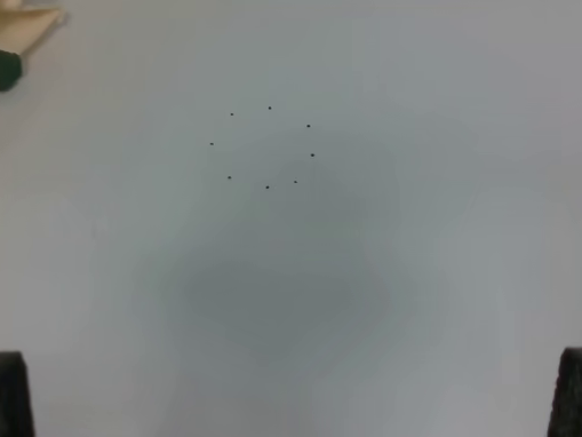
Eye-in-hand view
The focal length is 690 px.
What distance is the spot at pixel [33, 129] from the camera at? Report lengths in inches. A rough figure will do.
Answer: 19
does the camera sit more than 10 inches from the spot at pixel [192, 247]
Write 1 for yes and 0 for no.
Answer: 1
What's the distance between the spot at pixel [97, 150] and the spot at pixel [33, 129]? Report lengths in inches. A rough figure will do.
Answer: 2
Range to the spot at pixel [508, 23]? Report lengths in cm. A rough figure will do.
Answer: 58
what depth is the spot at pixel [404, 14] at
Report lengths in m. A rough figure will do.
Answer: 0.59
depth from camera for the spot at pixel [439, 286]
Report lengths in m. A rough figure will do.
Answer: 0.41
